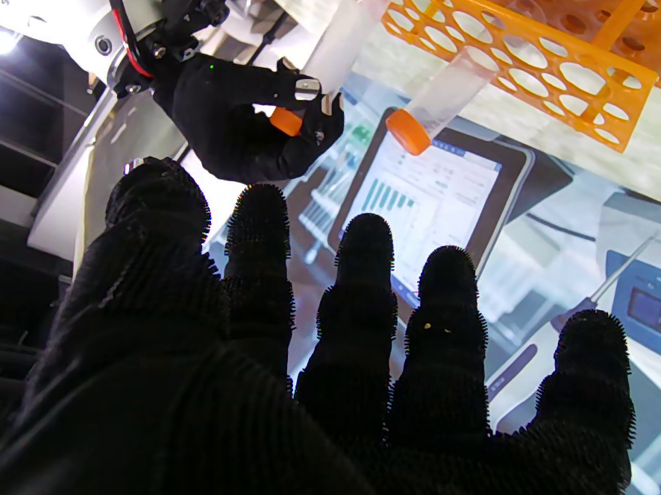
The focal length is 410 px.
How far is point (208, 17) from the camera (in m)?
0.289
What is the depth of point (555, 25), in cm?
26.8
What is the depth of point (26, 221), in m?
3.736
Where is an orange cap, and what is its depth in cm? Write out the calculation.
Location: (406, 128)
Opposite edges: (392, 114), (424, 149)
Size in pixels = √((424 − 392)² + (149 − 114)²) = 47 px
Actual size ≈ 3.3 cm
Depth = focal length × actual size ÷ size in pixels = 410 × 3.3 ÷ 47 = 28.8 cm
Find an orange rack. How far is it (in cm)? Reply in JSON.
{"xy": [588, 52], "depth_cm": 18.9}
